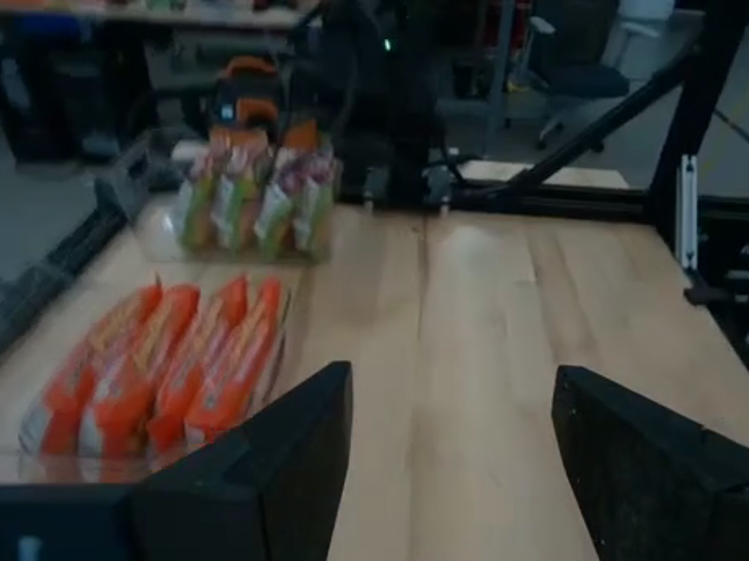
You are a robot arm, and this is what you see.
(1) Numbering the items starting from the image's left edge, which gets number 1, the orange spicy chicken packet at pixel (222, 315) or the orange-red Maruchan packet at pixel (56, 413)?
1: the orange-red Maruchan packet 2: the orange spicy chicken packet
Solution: 1
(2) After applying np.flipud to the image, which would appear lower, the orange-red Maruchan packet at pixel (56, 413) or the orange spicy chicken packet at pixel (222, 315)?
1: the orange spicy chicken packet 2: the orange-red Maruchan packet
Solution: 1
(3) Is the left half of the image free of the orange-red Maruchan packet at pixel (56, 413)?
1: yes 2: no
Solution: 2
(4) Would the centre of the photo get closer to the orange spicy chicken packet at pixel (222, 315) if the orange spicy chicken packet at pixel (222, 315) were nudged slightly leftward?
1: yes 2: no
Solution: 2
